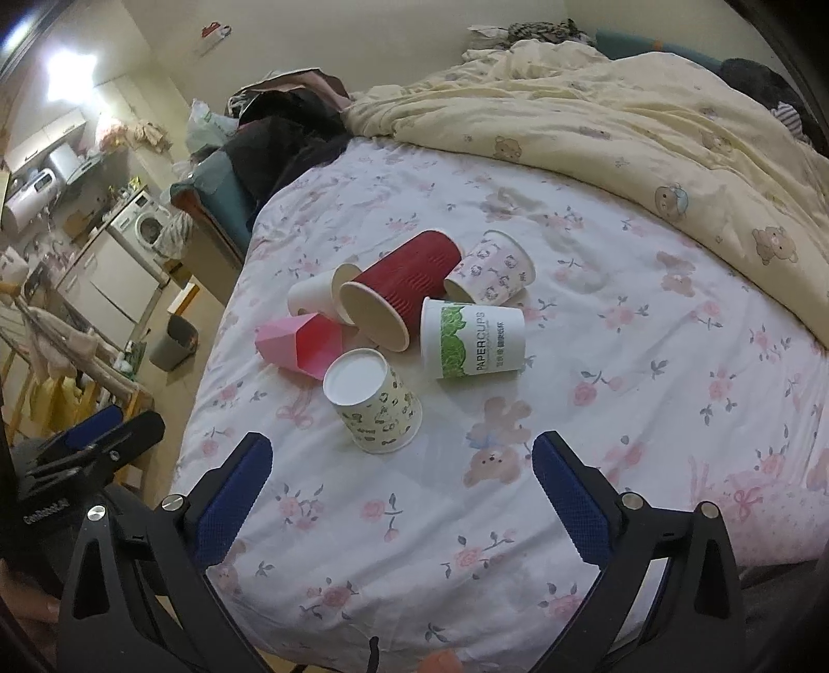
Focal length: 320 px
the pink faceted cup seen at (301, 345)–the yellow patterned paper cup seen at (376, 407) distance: 114 mm.
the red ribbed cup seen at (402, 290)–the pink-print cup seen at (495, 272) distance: 87 mm.
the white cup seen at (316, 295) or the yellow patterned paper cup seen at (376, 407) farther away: The white cup.
